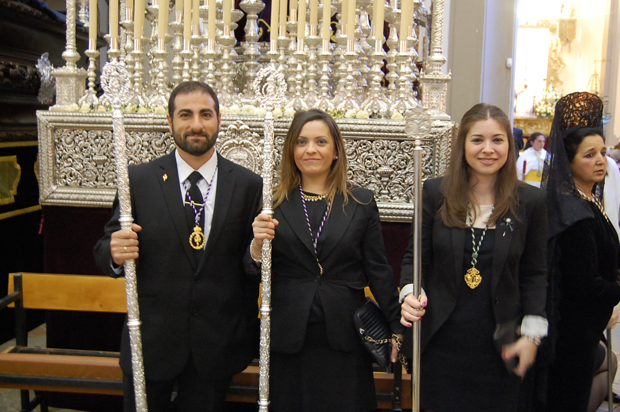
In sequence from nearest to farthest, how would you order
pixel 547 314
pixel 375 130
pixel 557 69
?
pixel 547 314
pixel 375 130
pixel 557 69

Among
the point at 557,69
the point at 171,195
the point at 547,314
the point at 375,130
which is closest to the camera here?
the point at 171,195

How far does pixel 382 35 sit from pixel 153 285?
1997 millimetres

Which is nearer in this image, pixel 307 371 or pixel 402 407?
pixel 307 371

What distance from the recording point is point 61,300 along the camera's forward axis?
3221 millimetres

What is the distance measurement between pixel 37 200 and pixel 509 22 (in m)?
7.07

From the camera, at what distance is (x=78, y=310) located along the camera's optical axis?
3.22 metres

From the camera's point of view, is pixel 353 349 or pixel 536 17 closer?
pixel 353 349

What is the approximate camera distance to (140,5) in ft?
11.0

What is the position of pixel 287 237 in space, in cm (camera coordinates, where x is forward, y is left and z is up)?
(217, 9, -13)

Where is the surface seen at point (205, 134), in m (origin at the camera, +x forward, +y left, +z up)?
(2.12, 0.41, 0.28)

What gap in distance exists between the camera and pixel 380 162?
3.22m

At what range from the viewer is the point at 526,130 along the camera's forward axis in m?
12.8

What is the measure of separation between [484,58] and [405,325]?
21.4ft

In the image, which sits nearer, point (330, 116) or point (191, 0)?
point (330, 116)

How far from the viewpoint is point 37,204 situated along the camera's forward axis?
4.88 m

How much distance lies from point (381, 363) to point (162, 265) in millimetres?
949

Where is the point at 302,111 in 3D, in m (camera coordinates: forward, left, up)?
(2.32, 0.03, 0.41)

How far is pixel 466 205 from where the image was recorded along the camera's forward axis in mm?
2156

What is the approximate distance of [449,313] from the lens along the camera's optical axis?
2.12 metres

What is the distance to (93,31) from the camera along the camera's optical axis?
337 centimetres

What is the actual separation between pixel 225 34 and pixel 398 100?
116 centimetres

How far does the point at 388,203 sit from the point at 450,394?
1.33m
